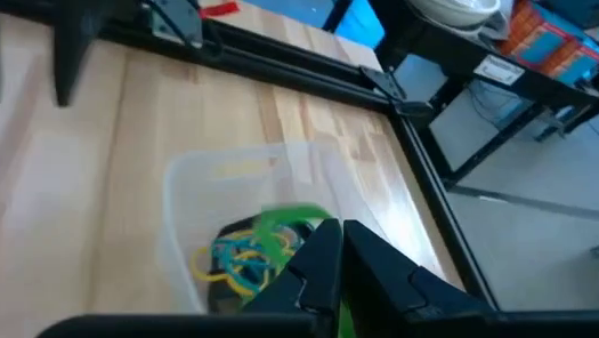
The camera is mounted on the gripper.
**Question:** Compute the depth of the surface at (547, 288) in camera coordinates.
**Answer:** approx. 75.5 inches

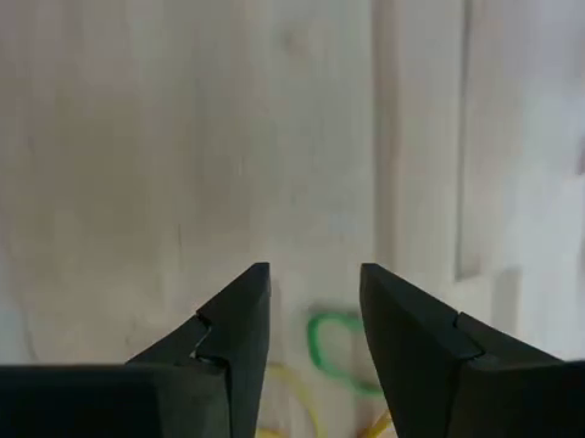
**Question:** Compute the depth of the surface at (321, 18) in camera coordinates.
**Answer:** approx. 5.6 inches

